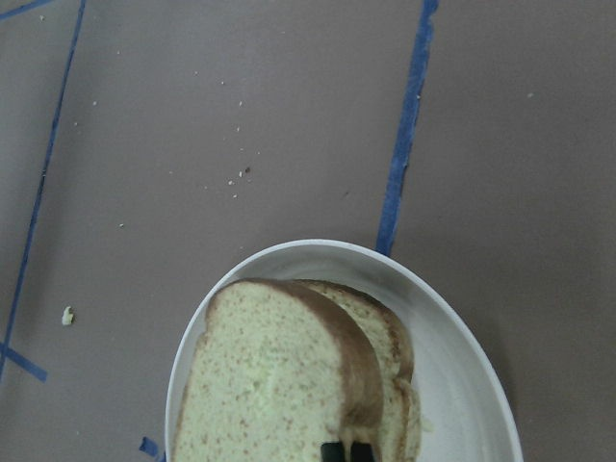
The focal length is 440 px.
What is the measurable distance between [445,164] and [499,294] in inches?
2.75

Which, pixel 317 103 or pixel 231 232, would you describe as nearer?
pixel 317 103

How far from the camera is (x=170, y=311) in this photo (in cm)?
32.9

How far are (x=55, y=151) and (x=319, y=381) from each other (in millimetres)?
432

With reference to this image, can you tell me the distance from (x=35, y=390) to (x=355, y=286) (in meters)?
0.364

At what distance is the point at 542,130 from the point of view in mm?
205

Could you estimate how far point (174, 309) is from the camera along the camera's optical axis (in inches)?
12.86

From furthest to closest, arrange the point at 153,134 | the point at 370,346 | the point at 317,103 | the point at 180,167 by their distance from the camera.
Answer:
the point at 153,134 > the point at 180,167 > the point at 317,103 > the point at 370,346

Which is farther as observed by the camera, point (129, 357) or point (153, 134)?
point (153, 134)

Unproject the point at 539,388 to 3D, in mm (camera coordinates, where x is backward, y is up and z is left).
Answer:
(-190, -68, -99)

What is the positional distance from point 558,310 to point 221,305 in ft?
0.474

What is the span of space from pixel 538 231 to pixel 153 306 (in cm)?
26.9

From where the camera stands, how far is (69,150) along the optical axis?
45.0 centimetres

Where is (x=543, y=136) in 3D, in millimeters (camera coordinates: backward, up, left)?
(-204, 43, -108)

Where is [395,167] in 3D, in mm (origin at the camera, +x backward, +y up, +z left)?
(-244, 34, -47)

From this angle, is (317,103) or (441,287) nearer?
(441,287)

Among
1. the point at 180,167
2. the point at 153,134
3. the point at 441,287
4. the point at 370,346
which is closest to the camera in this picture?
the point at 370,346

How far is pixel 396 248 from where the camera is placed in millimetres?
236

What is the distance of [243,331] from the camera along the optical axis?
0.182 meters

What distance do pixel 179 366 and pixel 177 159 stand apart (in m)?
0.161

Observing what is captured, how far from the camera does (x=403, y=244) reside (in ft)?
0.768

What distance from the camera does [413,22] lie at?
25.1 centimetres

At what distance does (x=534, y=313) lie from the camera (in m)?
0.195
